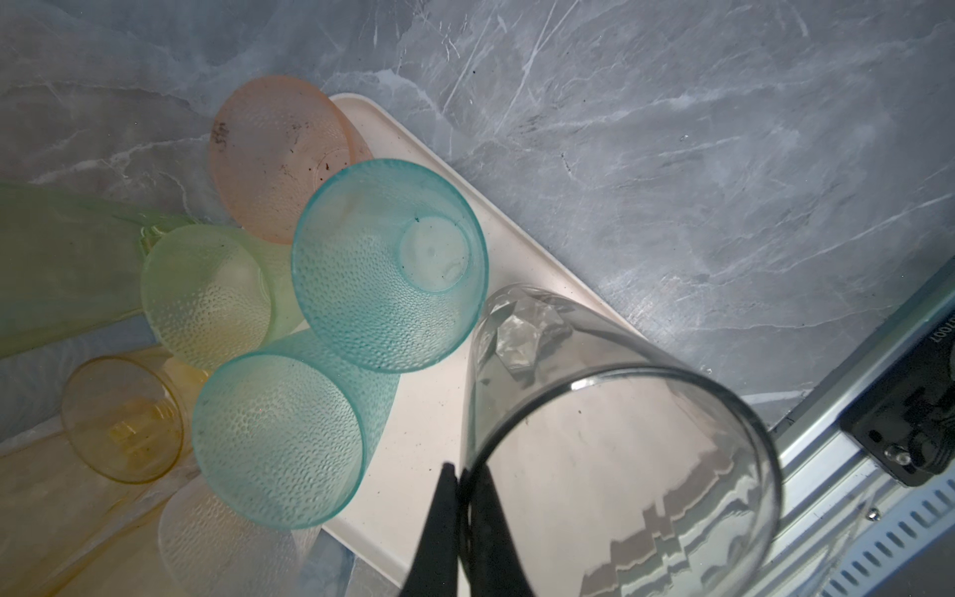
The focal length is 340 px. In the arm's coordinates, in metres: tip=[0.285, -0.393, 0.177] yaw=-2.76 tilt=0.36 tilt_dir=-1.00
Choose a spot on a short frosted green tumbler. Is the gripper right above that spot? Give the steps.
Short frosted green tumbler: pixel (220, 305)
Spot straight below the gripper: (477, 338)
Error right in the image ≈ -0.134 m
Error up in the image ≈ 0.034 m
Image right, in the arm's axes = (cos(yaw), sin(yaw)) = (cos(-2.76), sin(-2.76)) = (-0.928, -0.372)
Image up, in the arm's axes = (-sin(yaw), cos(yaw)) = (0.372, -0.928)
Move = error right * image right + error up * image up = -0.134 * (-0.928, -0.372) + 0.034 * (0.372, -0.928) = (0.137, 0.018) m
Goal = tip + move = (0.285, -0.393) + (0.137, 0.018) = (0.422, -0.375) m
Length of the move = sqrt(0.137^2 + 0.018^2) = 0.138 m
Lined up (within 0.02 m)? 0.138 >= 0.02, so no
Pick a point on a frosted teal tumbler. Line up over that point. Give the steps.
Frosted teal tumbler: pixel (389, 251)
Spot straight below the gripper: (477, 338)
Error right in the image ≈ -0.032 m
Error up in the image ≈ 0.061 m
Image right, in the arm's axes = (cos(yaw), sin(yaw)) = (cos(-2.76), sin(-2.76)) = (-0.928, -0.372)
Image up, in the arm's axes = (-sin(yaw), cos(yaw)) = (0.372, -0.928)
Move = error right * image right + error up * image up = -0.032 * (-0.928, -0.372) + 0.061 * (0.372, -0.928) = (0.052, -0.045) m
Goal = tip + move = (0.285, -0.393) + (0.052, -0.045) = (0.337, -0.438) m
Length of the move = sqrt(0.052^2 + (-0.045)^2) = 0.069 m
Lined up before moving (within 0.02 m)? 0.069 >= 0.02, so no
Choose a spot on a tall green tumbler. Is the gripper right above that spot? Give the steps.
Tall green tumbler: pixel (74, 241)
Spot straight below the gripper: (477, 338)
Error right in the image ≈ -0.193 m
Error up in the image ≈ 0.066 m
Image right, in the arm's axes = (cos(yaw), sin(yaw)) = (cos(-2.76), sin(-2.76)) = (-0.928, -0.372)
Image up, in the arm's axes = (-sin(yaw), cos(yaw)) = (0.372, -0.928)
Move = error right * image right + error up * image up = -0.193 * (-0.928, -0.372) + 0.066 * (0.372, -0.928) = (0.204, 0.011) m
Goal = tip + move = (0.285, -0.393) + (0.204, 0.011) = (0.489, -0.382) m
Length of the move = sqrt(0.204^2 + 0.011^2) = 0.204 m
Lined up (within 0.02 m)? 0.204 >= 0.02, so no
